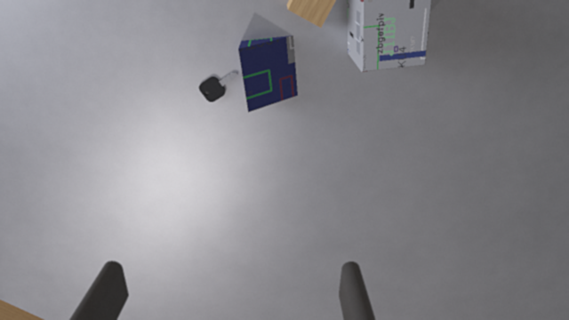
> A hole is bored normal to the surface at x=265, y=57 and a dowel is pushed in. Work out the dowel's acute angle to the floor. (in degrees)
57
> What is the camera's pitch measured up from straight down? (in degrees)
31
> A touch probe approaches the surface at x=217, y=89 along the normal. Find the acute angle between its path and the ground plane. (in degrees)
89
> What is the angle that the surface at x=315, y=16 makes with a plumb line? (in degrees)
90
